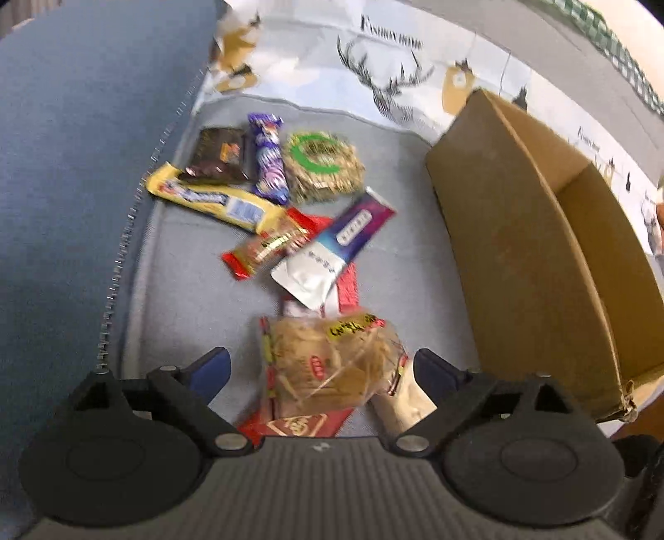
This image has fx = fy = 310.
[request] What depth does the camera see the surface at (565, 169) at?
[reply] 0.355 metres from the camera.
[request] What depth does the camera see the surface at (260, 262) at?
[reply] 0.222 metres from the camera.
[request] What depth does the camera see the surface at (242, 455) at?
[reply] 0.057 metres from the camera.
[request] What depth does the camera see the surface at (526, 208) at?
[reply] 0.210 metres from the camera.
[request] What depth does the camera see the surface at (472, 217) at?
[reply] 0.281 metres from the camera.
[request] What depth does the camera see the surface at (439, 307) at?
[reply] 0.267 metres from the camera.
